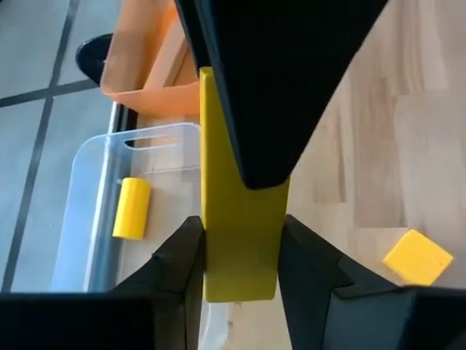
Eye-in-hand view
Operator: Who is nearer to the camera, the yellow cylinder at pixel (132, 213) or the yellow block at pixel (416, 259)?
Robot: yellow block
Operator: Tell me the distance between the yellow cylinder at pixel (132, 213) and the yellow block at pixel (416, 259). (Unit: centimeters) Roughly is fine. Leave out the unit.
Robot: 25
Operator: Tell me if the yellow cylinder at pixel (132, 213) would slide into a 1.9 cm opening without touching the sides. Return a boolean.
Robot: False
